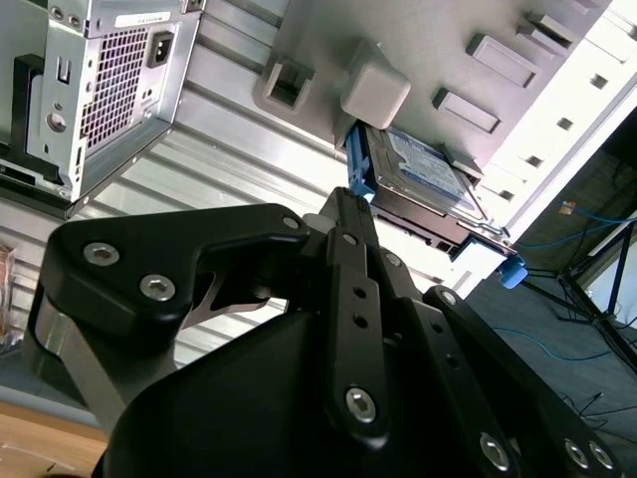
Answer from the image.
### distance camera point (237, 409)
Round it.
6 centimeters

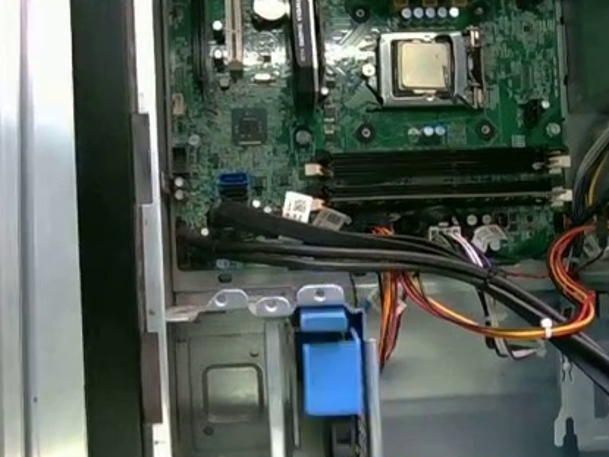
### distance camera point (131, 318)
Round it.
19 centimeters

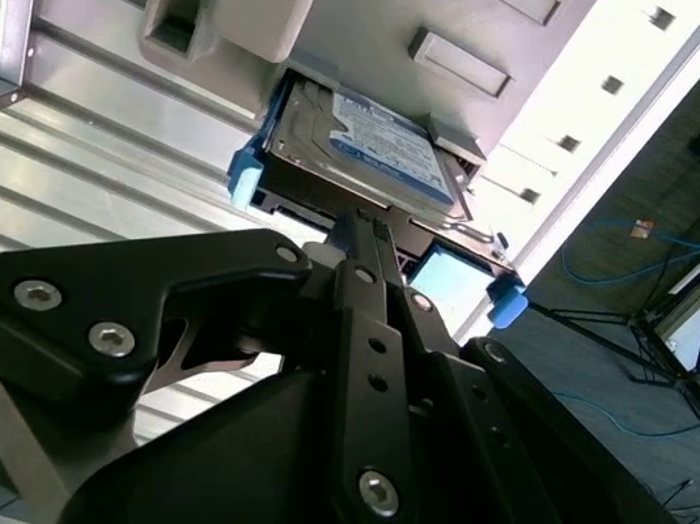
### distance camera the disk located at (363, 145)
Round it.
22 centimeters

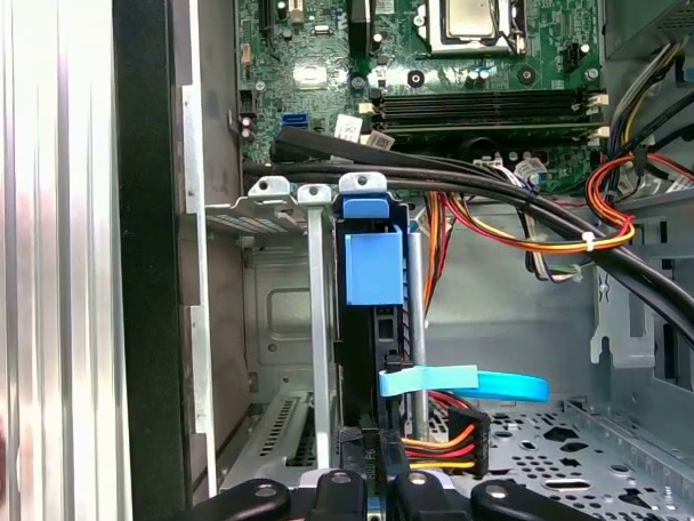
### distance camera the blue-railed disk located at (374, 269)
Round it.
16 centimeters

